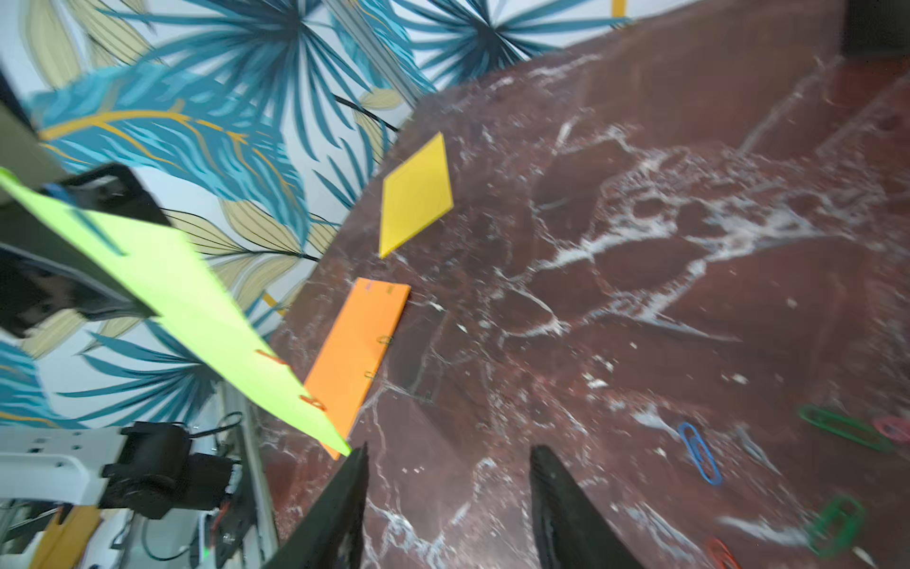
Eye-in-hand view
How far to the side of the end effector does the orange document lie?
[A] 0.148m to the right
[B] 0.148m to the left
B
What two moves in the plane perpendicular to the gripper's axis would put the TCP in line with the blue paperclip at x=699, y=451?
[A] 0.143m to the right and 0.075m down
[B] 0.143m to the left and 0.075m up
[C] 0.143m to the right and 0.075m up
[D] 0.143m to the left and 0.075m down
A
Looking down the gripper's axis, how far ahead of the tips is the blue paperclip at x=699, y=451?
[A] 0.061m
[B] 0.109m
A
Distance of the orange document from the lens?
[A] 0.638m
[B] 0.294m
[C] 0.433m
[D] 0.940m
C
